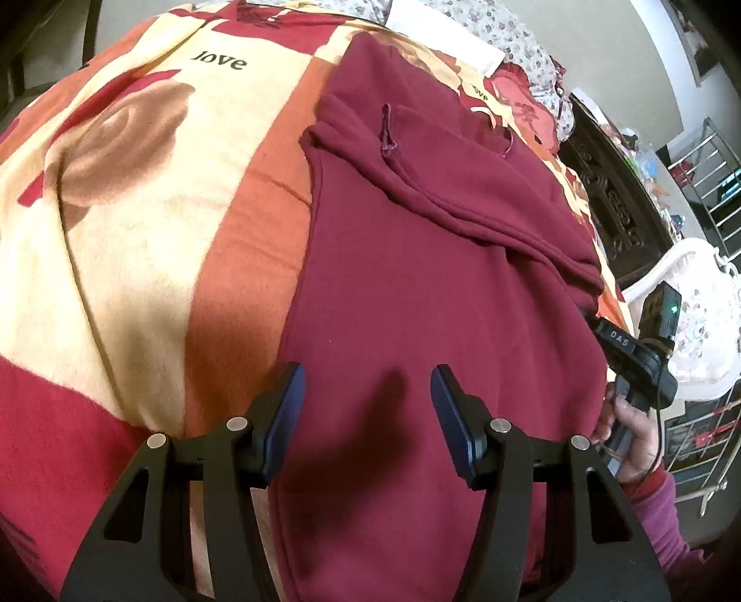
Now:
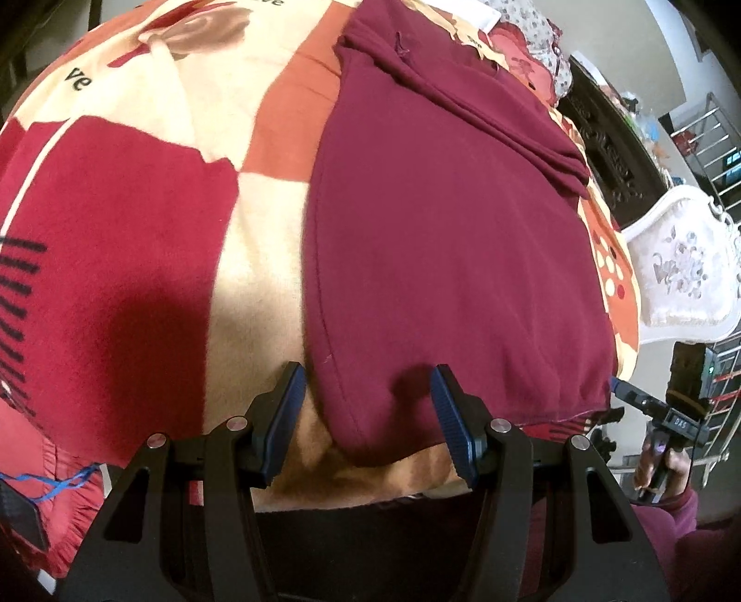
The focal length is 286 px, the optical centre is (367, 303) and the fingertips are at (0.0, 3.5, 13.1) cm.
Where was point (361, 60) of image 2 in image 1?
[338, 168]
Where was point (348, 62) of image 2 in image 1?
[319, 179]
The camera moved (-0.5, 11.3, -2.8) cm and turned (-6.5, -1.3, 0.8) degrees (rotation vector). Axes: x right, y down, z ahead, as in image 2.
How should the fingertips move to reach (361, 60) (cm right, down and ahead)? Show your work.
In image 1: (338, 168)
Lens distortion: too large to triangulate
Estimated depth ≈ 18.9 cm
Right of the camera ≈ -0.5 cm
Down from the camera ≈ -21.9 cm
Offset = (right, down, depth) - fingertips = (-0.5, -21.9, 18.9) - (0.0, 3.5, 13.1) = (-0.5, -25.4, 5.8) cm
Between the fingers? no
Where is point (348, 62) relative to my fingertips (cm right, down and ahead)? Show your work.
In image 1: (319, 179)
Lens distortion: too large to triangulate
Estimated depth ≈ 18.3 cm
Right of the camera ≈ -1.6 cm
Down from the camera ≈ -20.9 cm
Offset = (right, down, depth) - fingertips = (-1.6, -20.9, 18.3) - (0.0, 3.5, 13.1) = (-1.6, -24.4, 5.2) cm
Between the fingers? no
